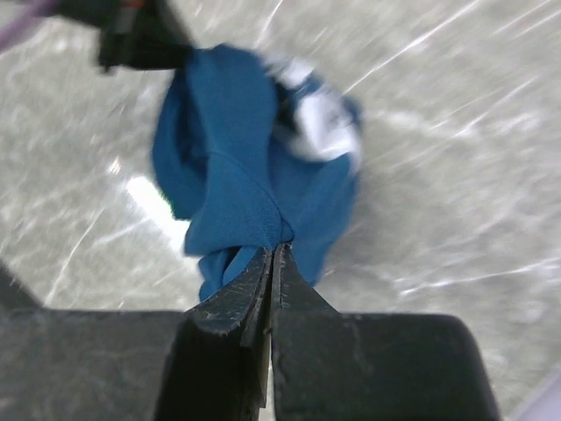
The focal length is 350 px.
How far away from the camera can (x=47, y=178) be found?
17.33 inches

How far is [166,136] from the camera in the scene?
353mm

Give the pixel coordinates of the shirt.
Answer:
(237, 174)

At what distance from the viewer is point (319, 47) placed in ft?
1.356

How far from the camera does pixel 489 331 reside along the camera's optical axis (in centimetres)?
39.0

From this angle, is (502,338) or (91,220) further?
(91,220)

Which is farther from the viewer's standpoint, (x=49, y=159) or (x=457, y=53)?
(x=49, y=159)

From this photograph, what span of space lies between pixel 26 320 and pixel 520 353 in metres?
0.482

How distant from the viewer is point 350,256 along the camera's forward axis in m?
0.405

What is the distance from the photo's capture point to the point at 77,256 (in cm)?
43.4

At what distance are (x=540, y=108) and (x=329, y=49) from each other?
0.828 ft

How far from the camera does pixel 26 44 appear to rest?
17.60 inches

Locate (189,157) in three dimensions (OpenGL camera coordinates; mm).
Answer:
(-100, 53, -355)

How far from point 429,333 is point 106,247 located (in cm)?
46.7

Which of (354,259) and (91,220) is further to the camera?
(91,220)

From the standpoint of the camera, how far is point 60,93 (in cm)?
44.1

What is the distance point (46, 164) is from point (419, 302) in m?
0.495

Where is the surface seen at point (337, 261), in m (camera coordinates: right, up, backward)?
(0.059, -0.062, -0.406)
